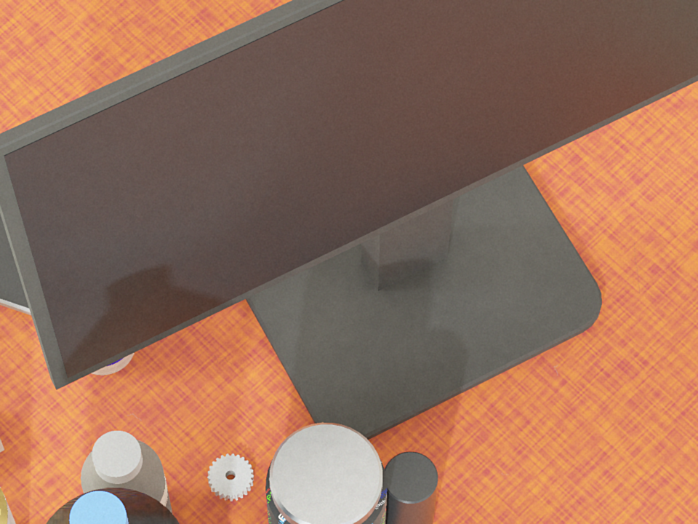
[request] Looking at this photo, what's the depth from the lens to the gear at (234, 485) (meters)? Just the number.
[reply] 1.59
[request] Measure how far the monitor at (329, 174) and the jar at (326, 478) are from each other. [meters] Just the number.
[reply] 0.19
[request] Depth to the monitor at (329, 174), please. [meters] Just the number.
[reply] 1.42
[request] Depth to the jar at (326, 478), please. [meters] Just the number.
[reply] 1.46
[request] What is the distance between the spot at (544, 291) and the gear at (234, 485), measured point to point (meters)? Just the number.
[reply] 0.25
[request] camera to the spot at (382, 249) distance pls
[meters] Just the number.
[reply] 1.59
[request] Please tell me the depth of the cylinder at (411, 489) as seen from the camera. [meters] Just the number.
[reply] 1.51
